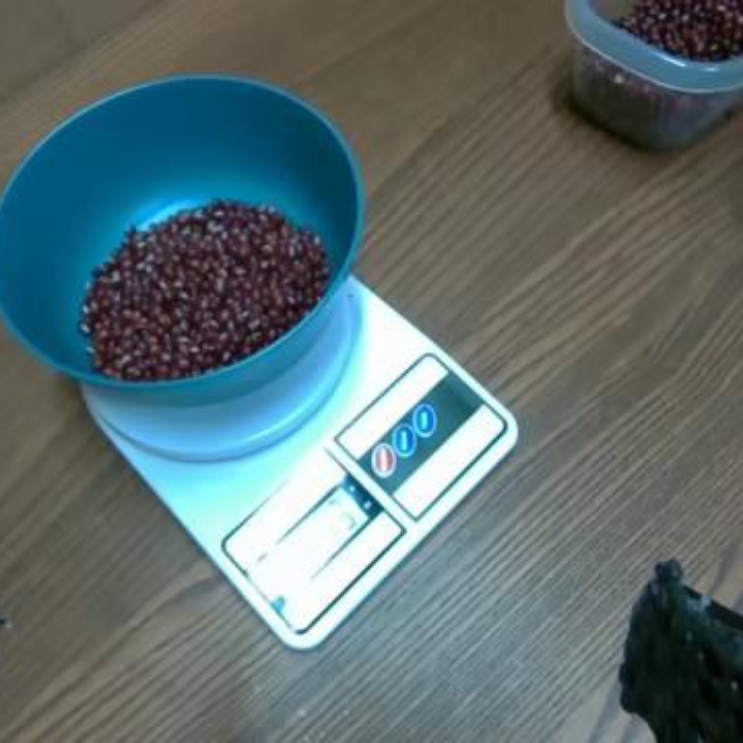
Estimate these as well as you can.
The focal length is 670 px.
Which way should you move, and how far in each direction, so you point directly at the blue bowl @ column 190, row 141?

2.7 inches left / 1.1 inches up.

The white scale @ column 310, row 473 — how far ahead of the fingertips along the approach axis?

Approximately 7.7 inches.

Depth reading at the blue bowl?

Approximately 13.9 inches.

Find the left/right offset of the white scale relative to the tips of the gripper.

0.2 inches left.

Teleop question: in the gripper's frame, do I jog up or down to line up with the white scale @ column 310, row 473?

Down.

